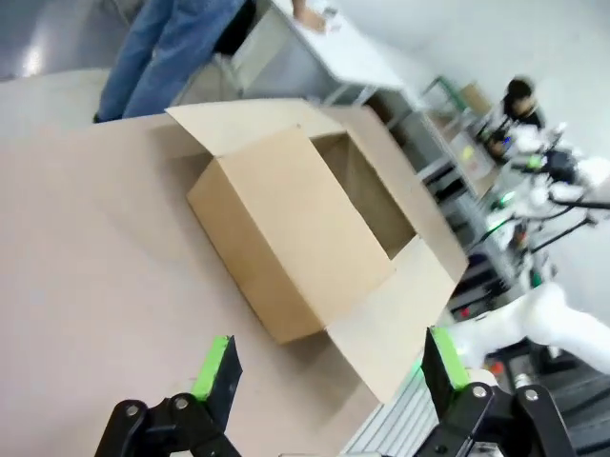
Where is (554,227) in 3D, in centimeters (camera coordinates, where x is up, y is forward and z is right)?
(6.1, 261.1, 229.2)

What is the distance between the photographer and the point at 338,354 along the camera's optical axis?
0.521 m

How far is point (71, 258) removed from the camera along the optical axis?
33.7cm

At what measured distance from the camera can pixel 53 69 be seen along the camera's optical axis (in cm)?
125.6

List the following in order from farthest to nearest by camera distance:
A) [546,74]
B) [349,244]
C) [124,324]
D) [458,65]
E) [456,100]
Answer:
[458,65] → [546,74] → [456,100] → [349,244] → [124,324]

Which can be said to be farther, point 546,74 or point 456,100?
point 546,74

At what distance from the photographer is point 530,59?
2346 mm

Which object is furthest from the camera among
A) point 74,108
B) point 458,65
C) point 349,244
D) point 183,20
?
point 458,65

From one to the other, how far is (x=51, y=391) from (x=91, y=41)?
77.79 inches

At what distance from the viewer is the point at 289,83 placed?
222.1 centimetres

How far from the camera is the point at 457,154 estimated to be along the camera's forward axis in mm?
1779

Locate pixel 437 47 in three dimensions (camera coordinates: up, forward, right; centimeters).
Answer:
(178.6, 281.0, 126.9)

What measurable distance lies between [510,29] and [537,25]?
0.272 metres

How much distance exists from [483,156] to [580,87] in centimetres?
141.0

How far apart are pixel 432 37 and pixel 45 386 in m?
3.435

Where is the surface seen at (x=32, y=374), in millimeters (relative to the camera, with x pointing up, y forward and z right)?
(-146, 256, -282)

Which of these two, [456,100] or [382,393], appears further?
[456,100]

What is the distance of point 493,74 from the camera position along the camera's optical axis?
2618mm

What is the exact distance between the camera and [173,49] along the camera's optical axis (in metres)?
0.995

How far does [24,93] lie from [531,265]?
9.736 feet

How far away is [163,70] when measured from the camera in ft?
3.500

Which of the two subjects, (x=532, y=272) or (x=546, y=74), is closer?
(x=532, y=272)

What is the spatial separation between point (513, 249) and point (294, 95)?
1.832 m
